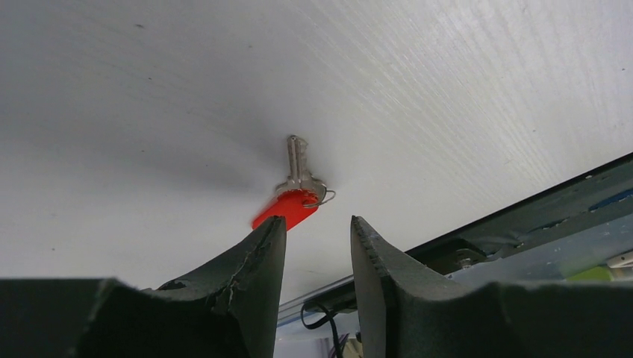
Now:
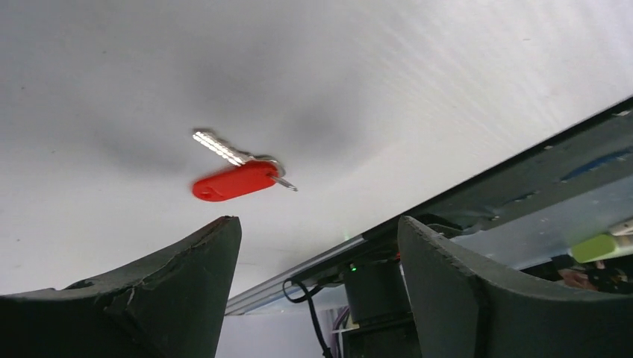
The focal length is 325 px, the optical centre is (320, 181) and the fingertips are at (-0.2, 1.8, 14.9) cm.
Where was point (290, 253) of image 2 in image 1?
[318, 275]
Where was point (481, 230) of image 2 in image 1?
[501, 258]
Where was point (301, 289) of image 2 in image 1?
[320, 312]
